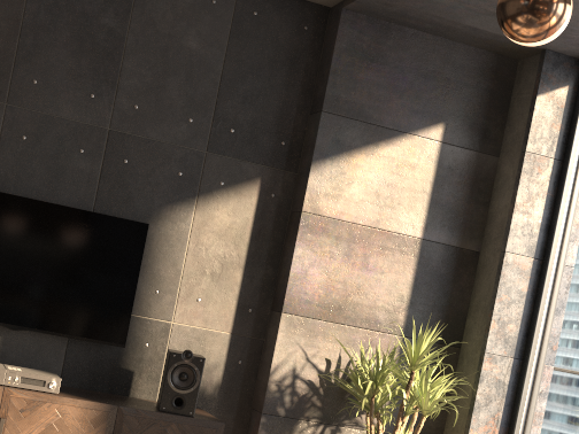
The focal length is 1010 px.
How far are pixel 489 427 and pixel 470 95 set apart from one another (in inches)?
78.9

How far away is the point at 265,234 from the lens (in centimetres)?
609

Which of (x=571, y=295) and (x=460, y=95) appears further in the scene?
(x=460, y=95)

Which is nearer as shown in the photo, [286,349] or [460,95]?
[286,349]

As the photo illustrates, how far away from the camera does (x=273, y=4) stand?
20.2ft

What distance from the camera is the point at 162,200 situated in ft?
19.3

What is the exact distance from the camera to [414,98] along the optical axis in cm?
623

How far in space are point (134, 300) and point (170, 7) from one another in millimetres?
1692

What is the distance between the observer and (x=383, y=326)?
20.1 feet

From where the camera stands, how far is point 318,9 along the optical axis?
6.24 meters

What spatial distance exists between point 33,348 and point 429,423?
8.00ft

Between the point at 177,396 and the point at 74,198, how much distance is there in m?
1.28

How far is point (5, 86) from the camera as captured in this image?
5.60 m

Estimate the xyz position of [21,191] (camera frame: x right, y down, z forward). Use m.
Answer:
(-1.49, -0.15, 5.61)

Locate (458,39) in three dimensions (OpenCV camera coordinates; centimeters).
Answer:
(100, -105, 628)

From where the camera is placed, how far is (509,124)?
6.39m

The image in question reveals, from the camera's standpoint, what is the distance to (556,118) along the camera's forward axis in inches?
243

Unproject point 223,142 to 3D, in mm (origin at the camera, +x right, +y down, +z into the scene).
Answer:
(-390, -431, 6015)

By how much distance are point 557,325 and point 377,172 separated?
1.37m

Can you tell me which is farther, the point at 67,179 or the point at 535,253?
the point at 535,253

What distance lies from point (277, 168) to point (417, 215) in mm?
894
